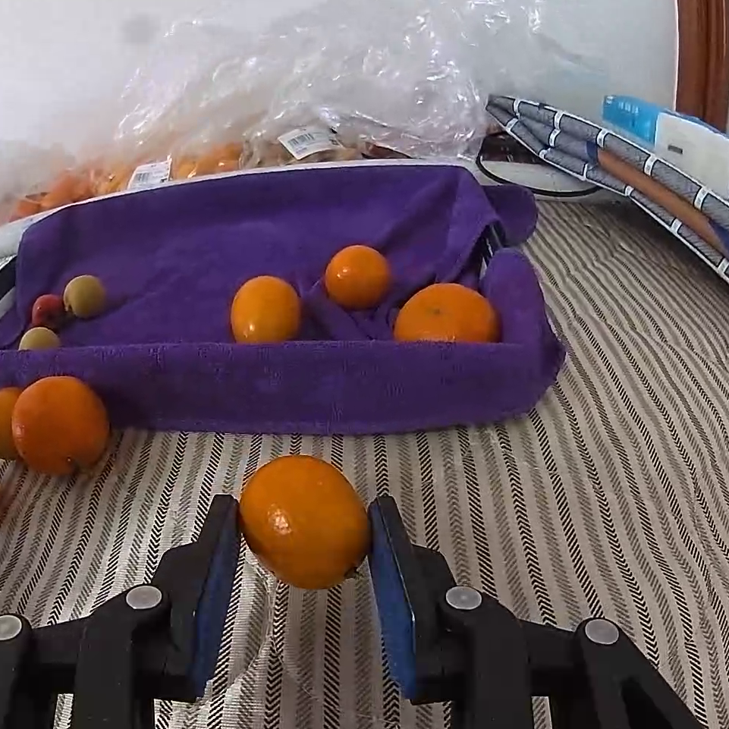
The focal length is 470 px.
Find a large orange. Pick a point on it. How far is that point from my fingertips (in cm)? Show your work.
Where the fingertips would meet: at (307, 519), depth ≈ 12.9 cm
Large orange: at (304, 523), depth ≈ 10.6 cm
Forward = object depth - fingertip depth = 10.6 - 12.9 = -2.3 cm
Right of the fingertips ≈ -0.1 cm
Down from the fingertips ≈ -0.6 cm
Distance = sqrt(forward^2 + right^2 + down^2) = sqrt((-2.3)^2 + (-0.1)^2 + (-0.6)^2) = 2.4 cm
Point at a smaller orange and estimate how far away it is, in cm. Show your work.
Position in the image: (355, 276)
Edge pixels: (324, 277), (390, 277)
Apparent size = 390 - 324 = 66 px
True size ≈ 3.1 cm
Distance from the camera = focal length * true size / apparent size = 470 * 3.1 / 66 = 22.1 cm
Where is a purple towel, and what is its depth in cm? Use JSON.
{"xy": [170, 252], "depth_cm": 31.3}
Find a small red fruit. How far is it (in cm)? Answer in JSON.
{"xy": [48, 310], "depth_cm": 25.2}
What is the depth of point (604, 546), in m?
0.13
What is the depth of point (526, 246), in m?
0.27
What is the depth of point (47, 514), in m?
0.17
